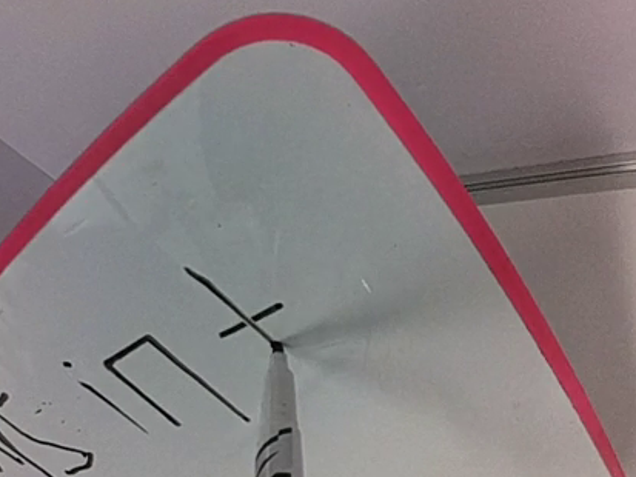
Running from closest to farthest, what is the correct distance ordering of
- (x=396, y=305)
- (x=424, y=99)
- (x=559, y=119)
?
(x=396, y=305)
(x=559, y=119)
(x=424, y=99)

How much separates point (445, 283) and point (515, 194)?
305 millimetres

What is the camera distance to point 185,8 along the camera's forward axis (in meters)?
0.405

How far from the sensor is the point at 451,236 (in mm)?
128

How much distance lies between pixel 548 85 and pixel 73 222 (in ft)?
1.113

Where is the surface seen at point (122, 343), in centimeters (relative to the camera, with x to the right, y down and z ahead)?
(-5.7, 3.1, 14.5)

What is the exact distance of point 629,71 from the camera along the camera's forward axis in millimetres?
311

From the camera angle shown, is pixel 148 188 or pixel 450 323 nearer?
pixel 148 188

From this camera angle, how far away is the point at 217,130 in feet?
0.373

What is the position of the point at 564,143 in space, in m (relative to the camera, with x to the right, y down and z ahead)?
(0.196, -0.076, 0.389)

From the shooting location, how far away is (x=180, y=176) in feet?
0.391

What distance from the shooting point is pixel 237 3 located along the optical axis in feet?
1.269

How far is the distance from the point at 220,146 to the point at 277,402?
2.39 inches

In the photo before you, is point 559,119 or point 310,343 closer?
point 310,343

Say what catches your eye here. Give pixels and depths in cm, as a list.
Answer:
- board [418, 400]: 15.8 cm
- marker [273, 446]: 10.6 cm

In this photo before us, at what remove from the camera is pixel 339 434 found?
0.165m

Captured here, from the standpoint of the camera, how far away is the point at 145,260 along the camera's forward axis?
0.131 metres

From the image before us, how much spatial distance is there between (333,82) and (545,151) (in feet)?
1.137
